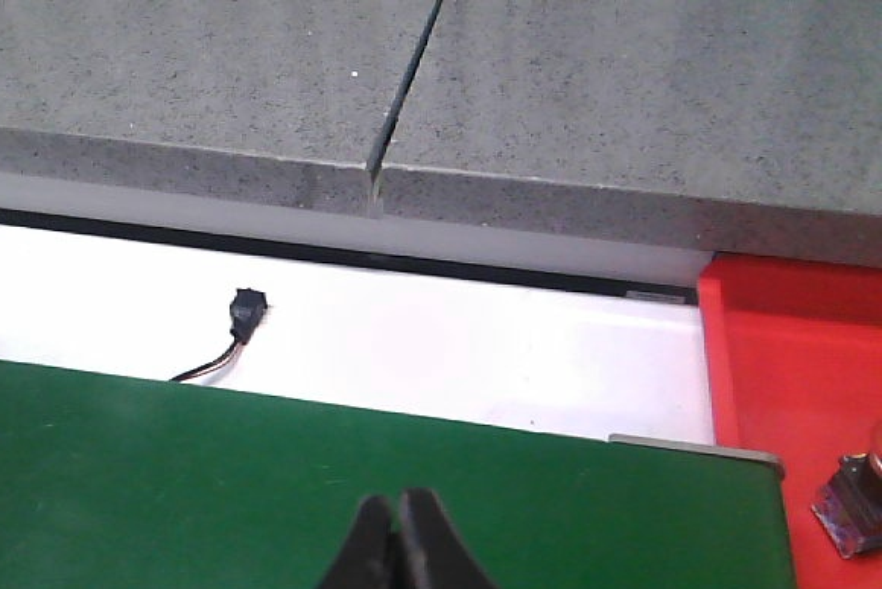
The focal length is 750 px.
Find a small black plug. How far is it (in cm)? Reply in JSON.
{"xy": [248, 308], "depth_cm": 50.6}
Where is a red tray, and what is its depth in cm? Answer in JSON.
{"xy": [793, 326], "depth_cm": 49.5}
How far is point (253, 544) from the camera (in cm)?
32.7
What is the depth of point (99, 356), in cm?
49.5
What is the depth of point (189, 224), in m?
0.559
